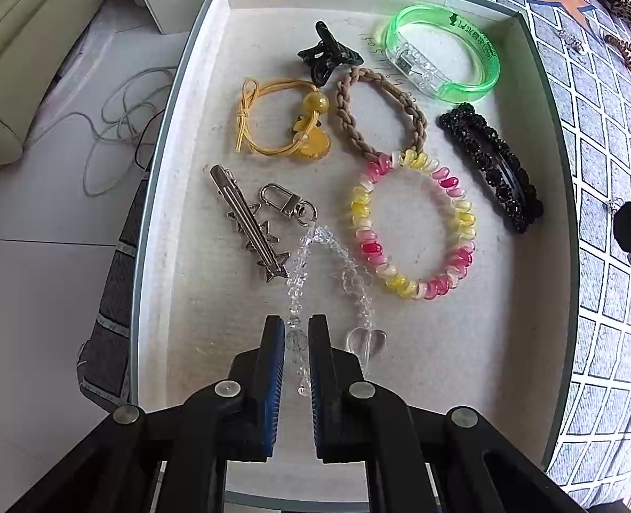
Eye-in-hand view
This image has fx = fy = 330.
The point at <109, 59> and the point at <348, 227> differ in depth, and the closer of them is the point at <348, 227>.
The depth of the point at <377, 86> is 17.4 cm.
The distance from the camera to the point at <273, 19> exceeds that to the point at <257, 372> by 9.1 cm.
The estimated depth of the point at <474, 253> from the camera is 16.5 cm.
In camera coordinates, the point at <525, 337> has a depth of 16.1 cm.
